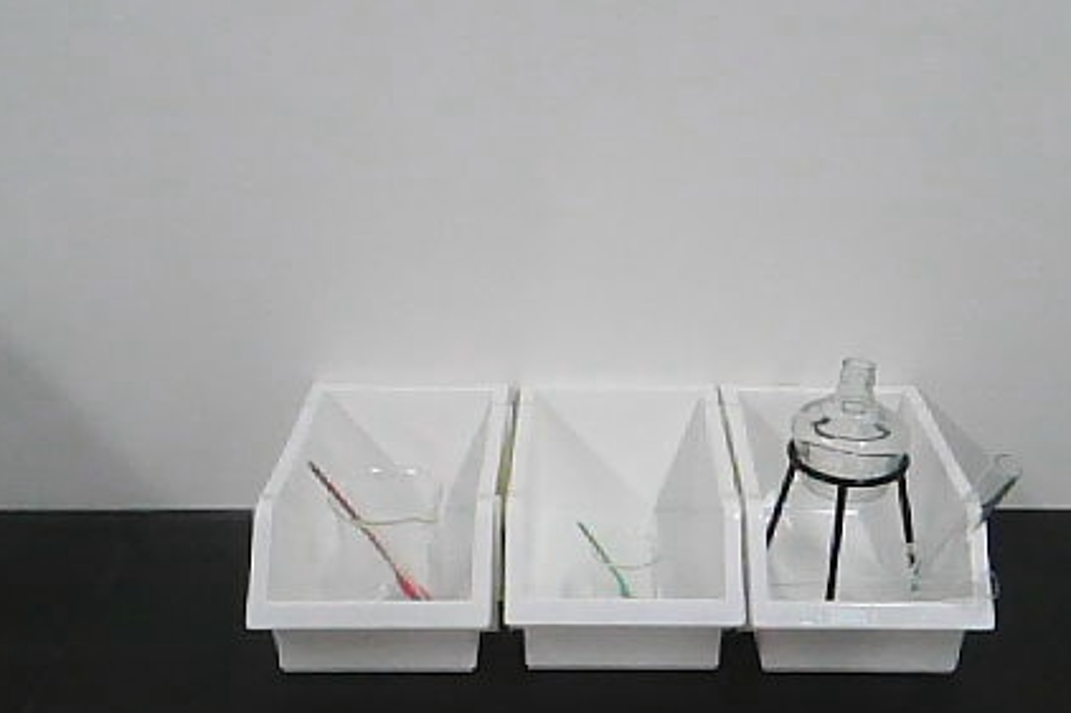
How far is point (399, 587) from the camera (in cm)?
90.3
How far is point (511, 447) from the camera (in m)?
0.92
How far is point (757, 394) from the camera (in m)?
0.97
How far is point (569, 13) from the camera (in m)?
0.87
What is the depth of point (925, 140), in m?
0.91
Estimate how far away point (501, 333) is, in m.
0.96
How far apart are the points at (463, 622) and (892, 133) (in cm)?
46.1
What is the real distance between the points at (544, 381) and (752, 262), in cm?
18.6
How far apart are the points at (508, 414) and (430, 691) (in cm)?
22.5
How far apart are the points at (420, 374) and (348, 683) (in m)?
0.26
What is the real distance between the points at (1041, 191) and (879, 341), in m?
0.16
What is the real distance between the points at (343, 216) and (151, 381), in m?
0.21
